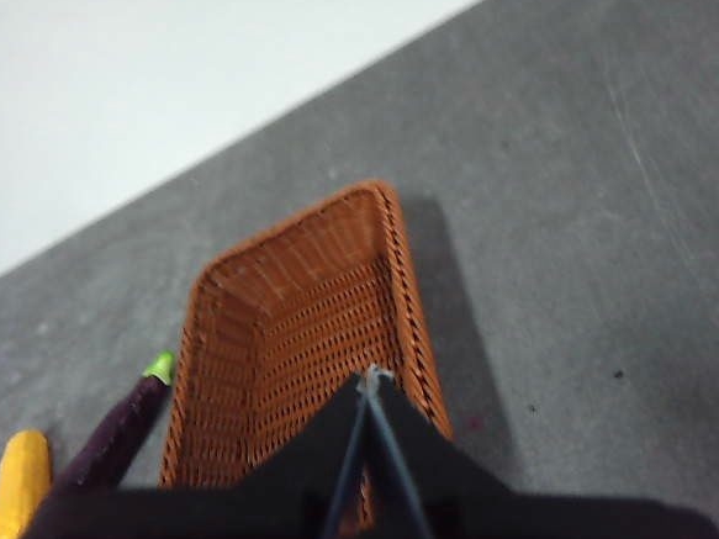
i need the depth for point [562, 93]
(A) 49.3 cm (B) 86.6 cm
(A)
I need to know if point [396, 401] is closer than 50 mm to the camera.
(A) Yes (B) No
(B)
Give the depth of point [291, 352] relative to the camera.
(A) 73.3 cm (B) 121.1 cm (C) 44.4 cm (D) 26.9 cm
(C)
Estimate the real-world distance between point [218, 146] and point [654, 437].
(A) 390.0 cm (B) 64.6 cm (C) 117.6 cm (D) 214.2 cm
(B)
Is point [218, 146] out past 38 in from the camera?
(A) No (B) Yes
(A)
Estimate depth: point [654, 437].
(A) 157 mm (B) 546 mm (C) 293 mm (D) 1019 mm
(C)
